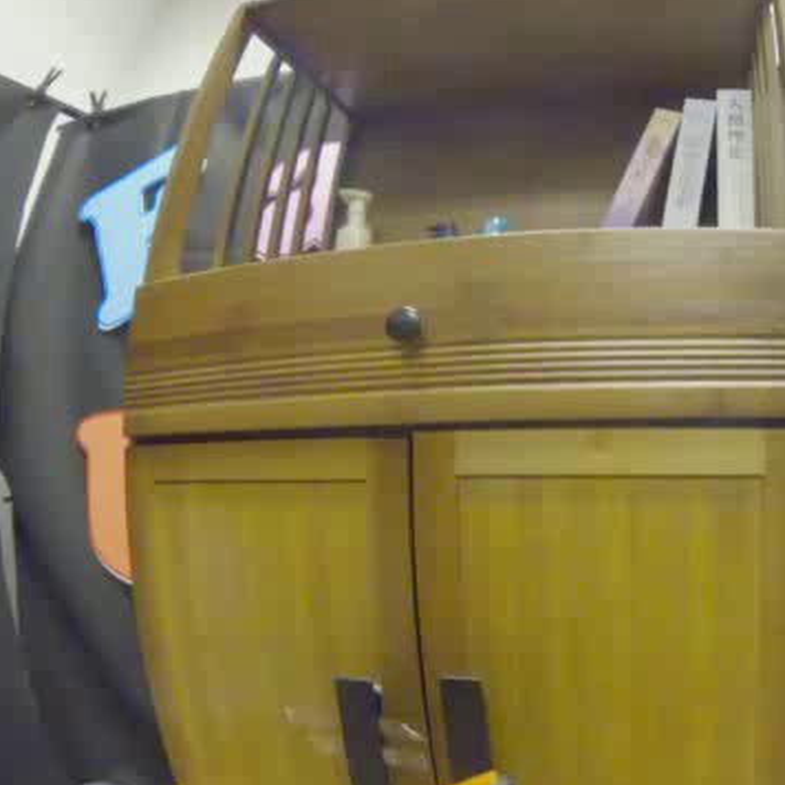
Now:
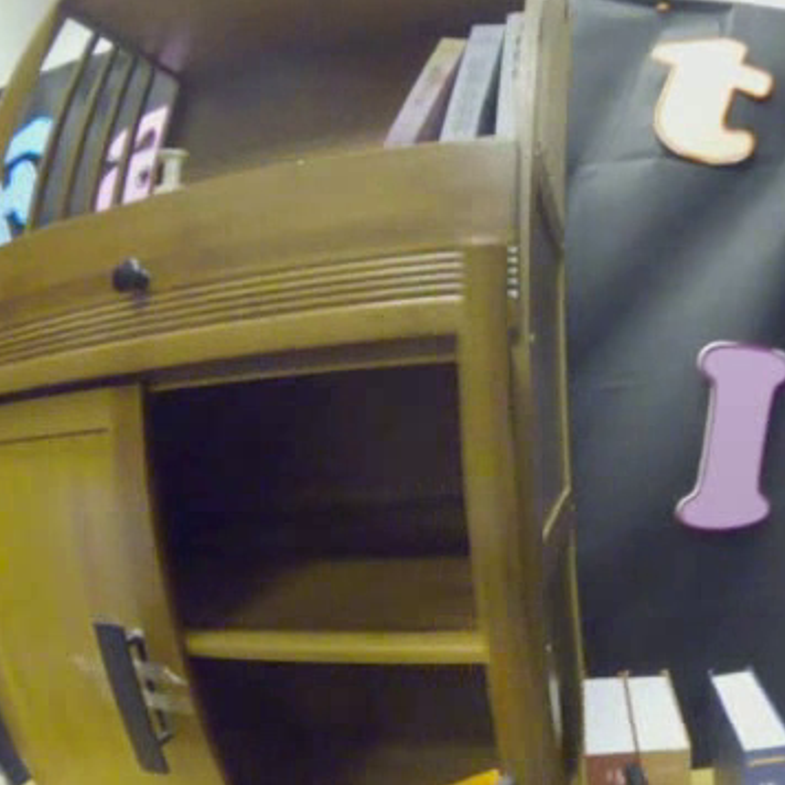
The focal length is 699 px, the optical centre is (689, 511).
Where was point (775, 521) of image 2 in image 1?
out of view
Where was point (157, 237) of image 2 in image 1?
[427, 287]
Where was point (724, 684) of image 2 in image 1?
out of view
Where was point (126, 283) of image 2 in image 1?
[399, 332]
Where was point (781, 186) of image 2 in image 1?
out of view
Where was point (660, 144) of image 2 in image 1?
out of view
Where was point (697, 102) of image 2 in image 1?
out of view
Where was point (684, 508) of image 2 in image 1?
out of view
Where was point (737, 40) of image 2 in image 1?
out of view
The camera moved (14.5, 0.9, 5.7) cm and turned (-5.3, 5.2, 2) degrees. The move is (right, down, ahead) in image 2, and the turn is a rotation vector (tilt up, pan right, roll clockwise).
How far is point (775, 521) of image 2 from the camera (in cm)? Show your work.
Match in image 1: out of view, so can't triangulate
Depth ≈ 106.5 cm
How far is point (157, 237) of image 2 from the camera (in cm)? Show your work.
Match in image 1: (427, 287)
Lens distortion: too large to triangulate
Depth ≈ 35.8 cm
